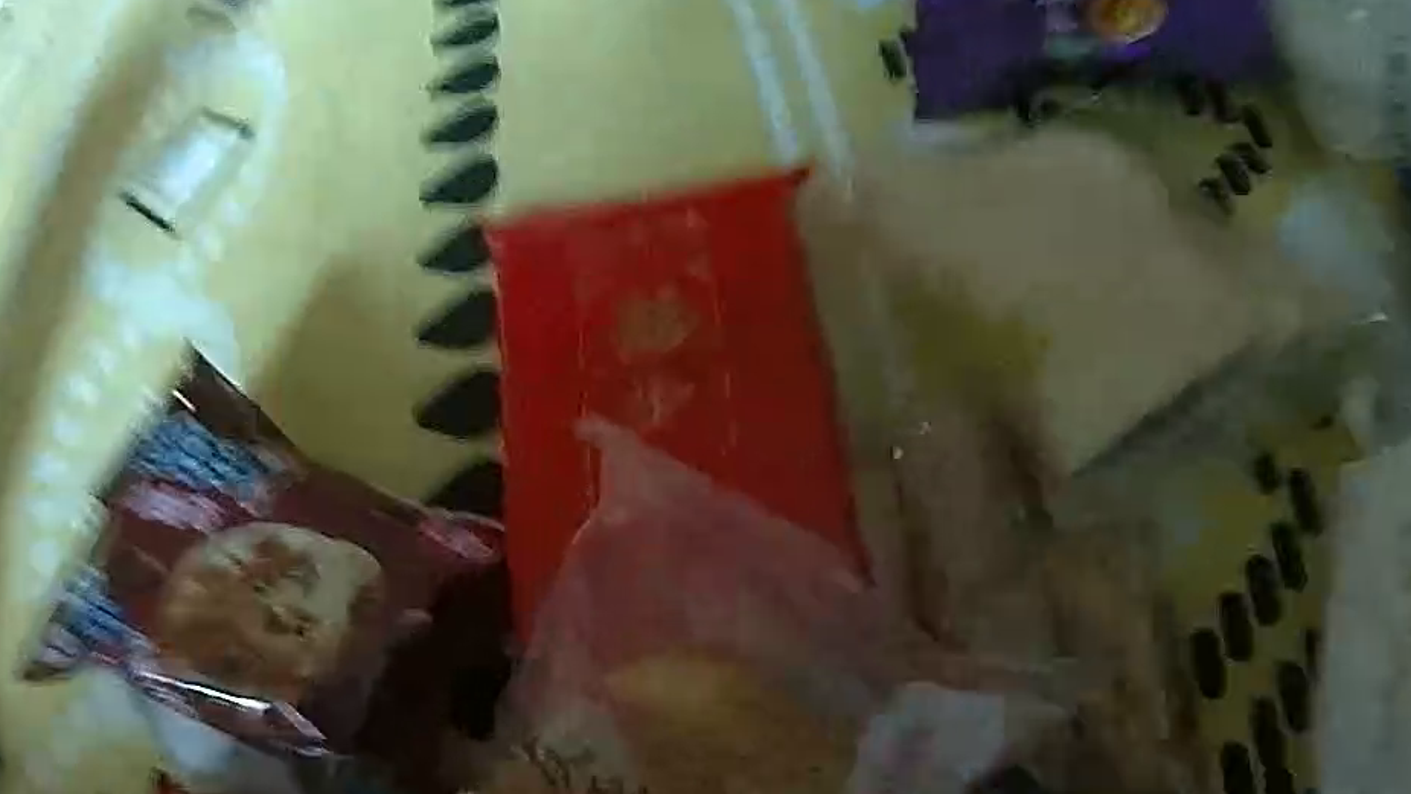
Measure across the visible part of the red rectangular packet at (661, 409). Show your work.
Actual size ≈ 5.5 cm
Edges: (502, 436), (832, 381)
Size in pixels = sqrt((832 - 502)^2 + (436 - 381)^2) = 335 px
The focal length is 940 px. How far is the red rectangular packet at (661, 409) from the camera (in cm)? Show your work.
Distance from the camera = focal length * actual size / size in pixels = 940 * 5.5 / 335 = 15.4 cm
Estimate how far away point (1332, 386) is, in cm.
11.6
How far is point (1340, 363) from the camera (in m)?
0.115
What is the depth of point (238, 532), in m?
0.134
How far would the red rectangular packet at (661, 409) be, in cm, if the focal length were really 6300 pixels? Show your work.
Distance from the camera = focal length * actual size / size in pixels = 6300 * 5.5 / 335 = 103.4 cm
